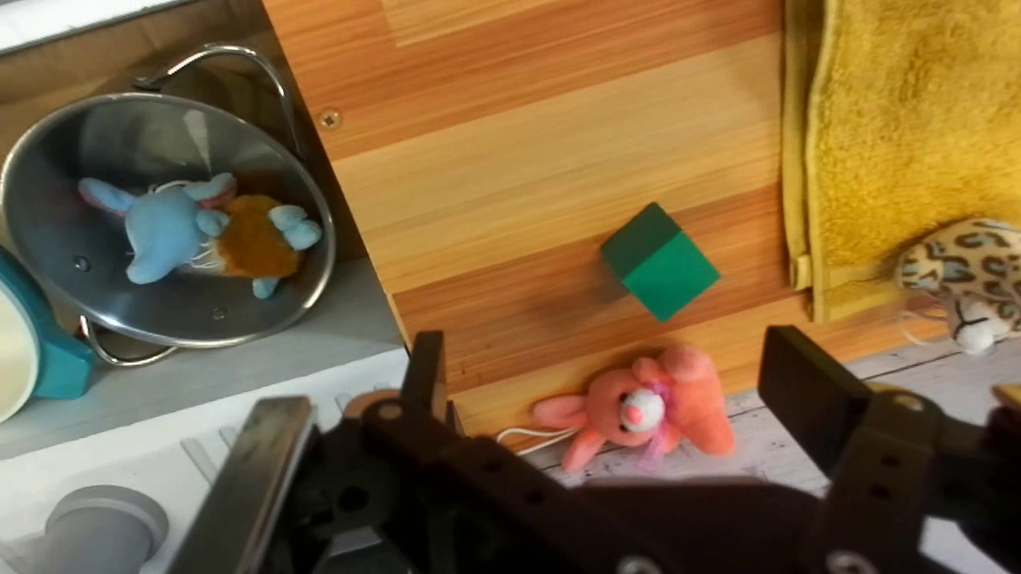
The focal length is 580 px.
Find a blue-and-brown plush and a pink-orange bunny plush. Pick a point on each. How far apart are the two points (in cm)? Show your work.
Blue-and-brown plush: pixel (163, 226), depth ≈ 28.1 cm
Pink-orange bunny plush: pixel (701, 406), depth ≈ 26.5 cm
Gap in the image plane ≈ 26.6 cm
Depth gap = 28.1 - 26.5 = 1.6 cm
Distance = sqrt(gap in the image plane^2 + depth gap^2) = sqrt(26.6^2 + 1.6^2) = 26.6 cm
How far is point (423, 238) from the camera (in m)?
0.23
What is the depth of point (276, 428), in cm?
10.5
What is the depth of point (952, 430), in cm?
11.1
